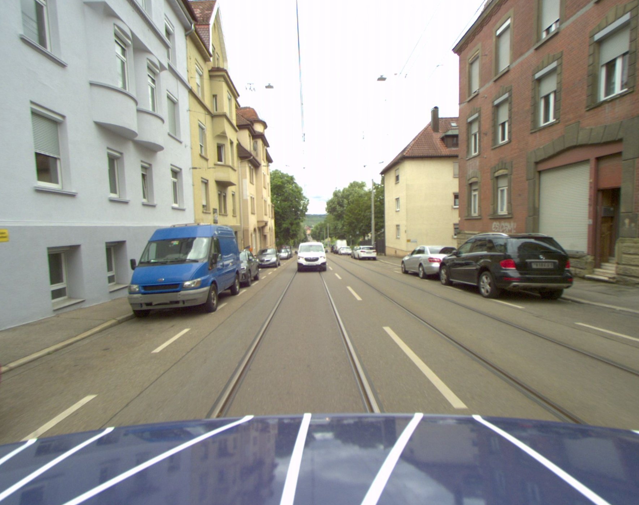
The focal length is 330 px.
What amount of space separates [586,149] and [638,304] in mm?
5336

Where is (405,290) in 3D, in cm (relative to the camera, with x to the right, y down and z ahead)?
(295, 132, 1166)

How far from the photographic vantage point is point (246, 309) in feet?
29.3

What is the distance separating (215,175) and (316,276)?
9.65 meters

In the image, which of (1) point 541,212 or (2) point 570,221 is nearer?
(2) point 570,221

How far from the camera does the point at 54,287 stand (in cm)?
831

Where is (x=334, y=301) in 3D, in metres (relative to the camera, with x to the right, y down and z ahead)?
(0.41, 1.46, 9.87)

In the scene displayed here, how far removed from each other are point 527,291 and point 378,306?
360 cm

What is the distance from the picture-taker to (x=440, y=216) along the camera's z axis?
100ft

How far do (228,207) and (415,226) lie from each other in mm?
16806

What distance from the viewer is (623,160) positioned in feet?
32.1

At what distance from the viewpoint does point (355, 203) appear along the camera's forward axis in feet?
224

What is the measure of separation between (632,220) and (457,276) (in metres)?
4.70

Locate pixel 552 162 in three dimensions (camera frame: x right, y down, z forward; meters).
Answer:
(8.50, -3.28, 12.37)

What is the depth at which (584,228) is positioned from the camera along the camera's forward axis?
11.3 meters

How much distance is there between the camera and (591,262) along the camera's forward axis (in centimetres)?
1082

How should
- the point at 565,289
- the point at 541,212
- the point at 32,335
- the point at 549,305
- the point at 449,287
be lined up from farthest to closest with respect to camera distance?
the point at 541,212 > the point at 449,287 > the point at 549,305 > the point at 565,289 > the point at 32,335

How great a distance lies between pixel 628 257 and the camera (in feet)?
31.0

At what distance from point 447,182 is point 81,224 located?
28.8 metres

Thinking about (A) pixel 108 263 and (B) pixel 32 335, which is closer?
(B) pixel 32 335

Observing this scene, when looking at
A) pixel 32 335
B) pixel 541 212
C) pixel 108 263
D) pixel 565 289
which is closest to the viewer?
pixel 32 335

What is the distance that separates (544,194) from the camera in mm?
13076
